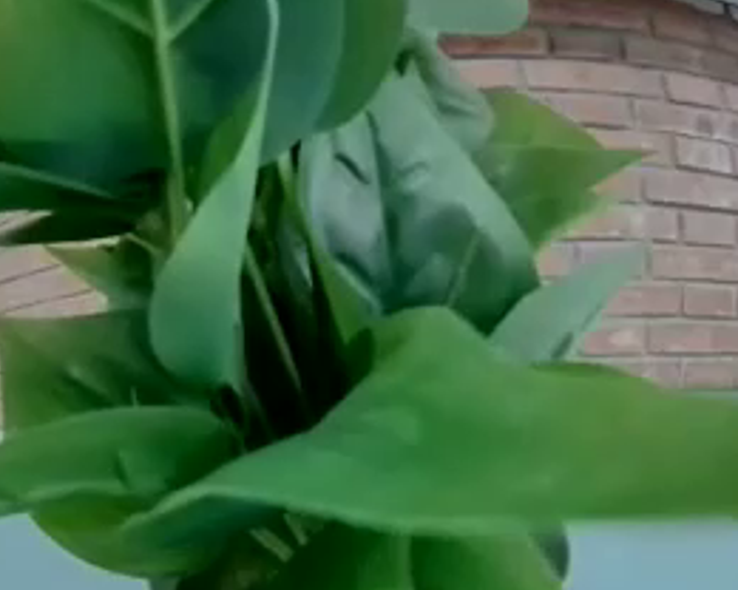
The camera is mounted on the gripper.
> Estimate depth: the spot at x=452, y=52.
I'd say 645 millimetres.
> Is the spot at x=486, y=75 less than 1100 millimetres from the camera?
Yes.
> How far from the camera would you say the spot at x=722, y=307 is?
609 millimetres or so.
